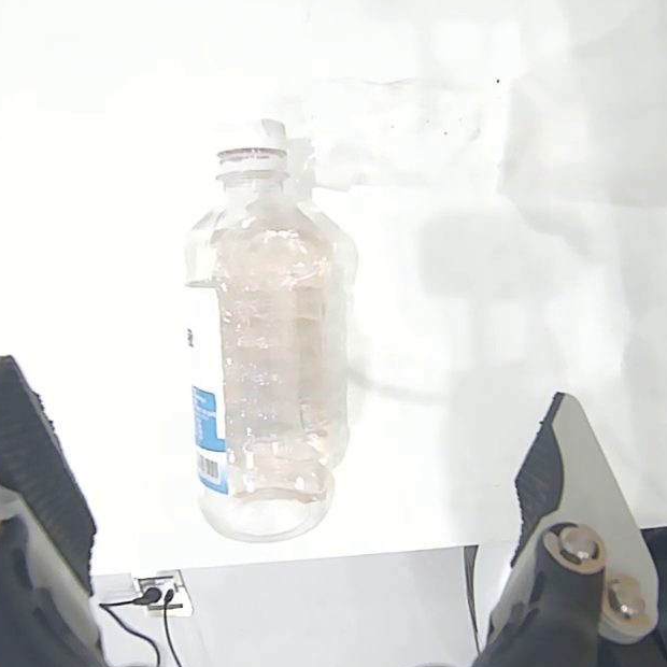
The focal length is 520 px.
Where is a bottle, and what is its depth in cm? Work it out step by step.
Location: (261, 268)
Edges: (188, 332), (326, 329)
Apparent size = sqrt((326 - 188)**2 + (332 - 329)**2) = 138 px
True size ~ 6.3 cm
Distance = focal length * true size / apparent size = 520 * 6.3 / 138 = 23.7 cm
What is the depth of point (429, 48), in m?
0.225
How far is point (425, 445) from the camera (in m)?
0.274
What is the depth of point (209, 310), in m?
0.210
